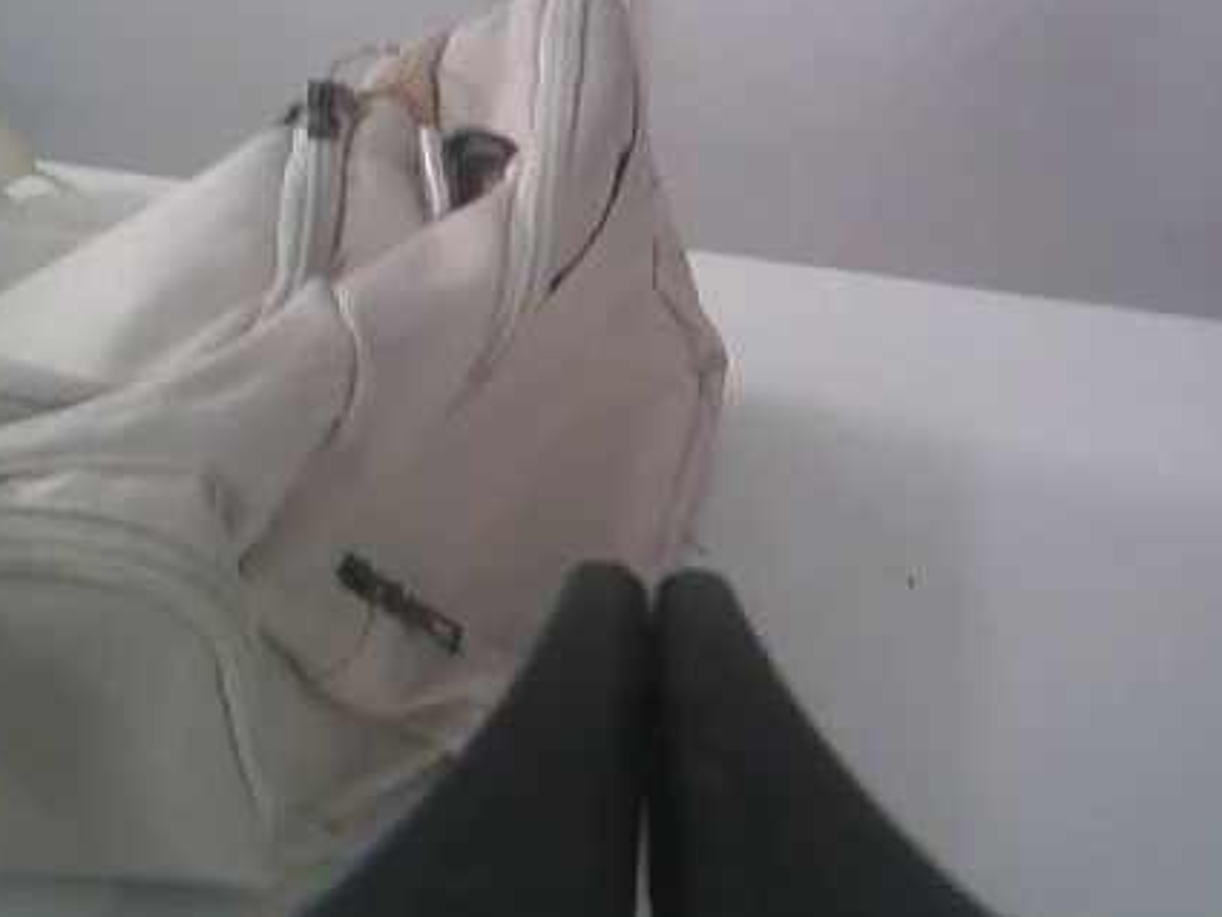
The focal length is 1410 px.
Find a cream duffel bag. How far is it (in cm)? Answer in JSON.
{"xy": [139, 573], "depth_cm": 26.5}
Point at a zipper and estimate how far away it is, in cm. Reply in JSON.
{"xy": [81, 547], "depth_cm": 26.3}
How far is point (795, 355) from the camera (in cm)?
67.7
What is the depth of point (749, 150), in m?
1.18
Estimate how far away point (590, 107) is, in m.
0.40
